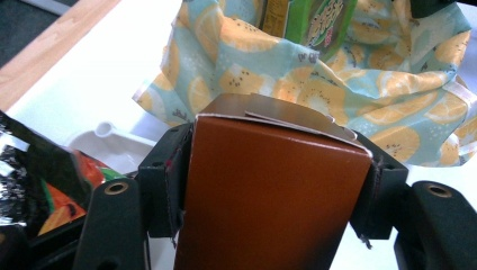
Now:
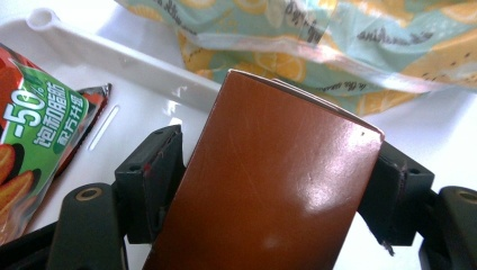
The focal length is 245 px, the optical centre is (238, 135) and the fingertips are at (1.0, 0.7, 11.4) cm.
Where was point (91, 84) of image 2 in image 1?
[133, 167]
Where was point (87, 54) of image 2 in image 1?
[131, 147]
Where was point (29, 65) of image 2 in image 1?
[104, 166]
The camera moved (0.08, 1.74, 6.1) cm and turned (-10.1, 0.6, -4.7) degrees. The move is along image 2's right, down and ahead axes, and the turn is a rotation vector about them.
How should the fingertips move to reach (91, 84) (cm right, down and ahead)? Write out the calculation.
In image 1: (133, 167)
Lens distortion: small
Without the rotation = (133, 167) rotated by (10.1, -0.6, 4.7) degrees = (130, 115)
Shift in x = 130 - 91 = 39 px
Pixels from centre = 130 - 238 = -108 px
Depth = (focal length × move right - pixels from centre × move ahead) / shift = (245 × 0.08 - (-108) × 6.1) / 39 = (19.6 - (-658.8)) / 39 = 678.4 / 39 = 17.4 cm
Right of the camera = (x - centre x) × depth / focal length = (91 - 238) × 17.4 / 245 = -10.4 cm
Down from the camera = (y - centre y) × depth / focal length = (84 - 135) × 17.4 / 245 = -3.6 cm
From the fingertips = (right, down, depth) - fingertips = (-10.4, -3.6, 17.4) - (1.0, 0.7, 11.4) = (-11.4, -4.3, 6.0) cm
Between the fingers? no
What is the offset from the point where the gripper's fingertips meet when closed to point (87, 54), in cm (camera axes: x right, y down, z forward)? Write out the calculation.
In image 1: (131, 147)
Lens distortion: small
Without the rotation = (131, 147) rotated by (10.1, -0.6, 4.7) degrees = (128, 95)
Shift in x = 128 - 87 = 41 px
Pixels from centre = 128 - 238 = -110 px
Depth = (focal length × move right - pixels from centre × move ahead) / shift = (245 × 0.08 - (-110) × 6.1) / 41 = (19.6 - (-671)) / 41 = 690.6 / 41 = 16.8 cm
Right of the camera = (x - centre x) × depth / focal length = (87 - 238) × 16.8 / 245 = -10.4 cm
Down from the camera = (y - centre y) × depth / focal length = (54 - 135) × 16.8 / 245 = -5.6 cm
From the fingertips = (right, down, depth) - fingertips = (-10.4, -5.6, 16.8) - (1.0, 0.7, 11.4) = (-11.4, -6.3, 5.4) cm
Between the fingers? no
